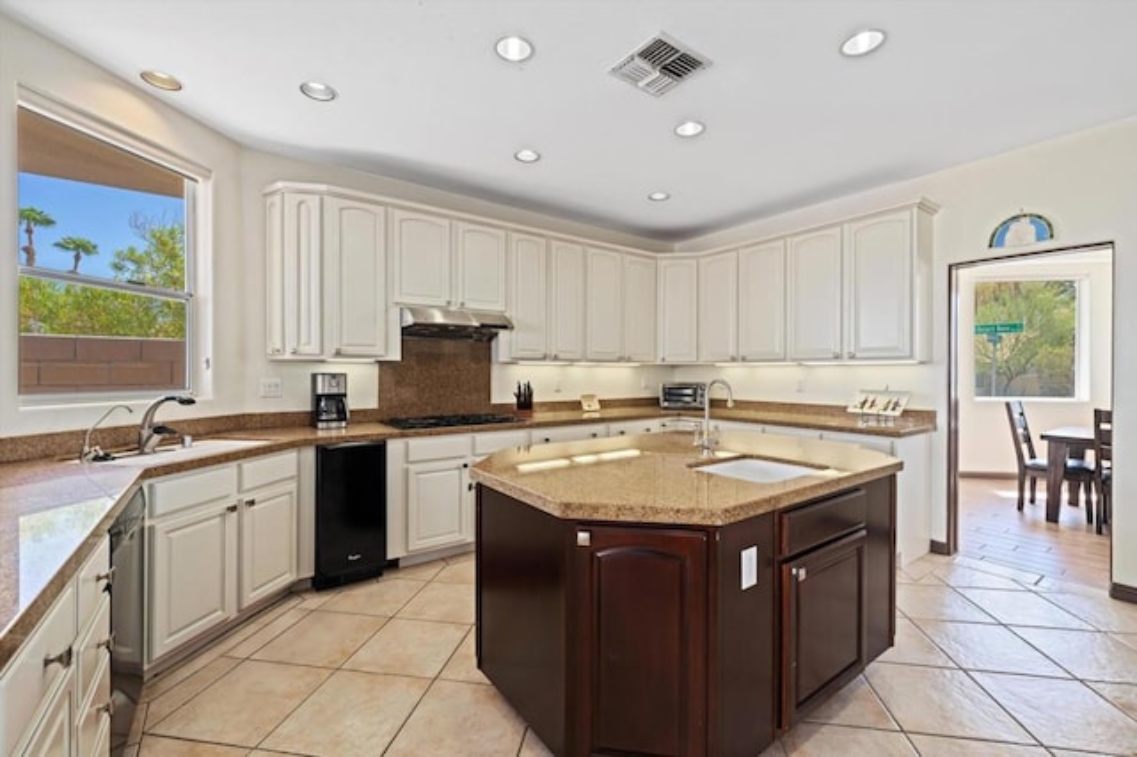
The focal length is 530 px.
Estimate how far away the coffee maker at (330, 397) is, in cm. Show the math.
Edges: (329, 372), (331, 429)
Physical size ≈ 38.5 cm
Apparent size = √((331 - 329)² + (429 - 372)²) = 57 px
Depth = focal length × physical size / apparent size = 530 × 38.5 / 57 = 358.0 cm
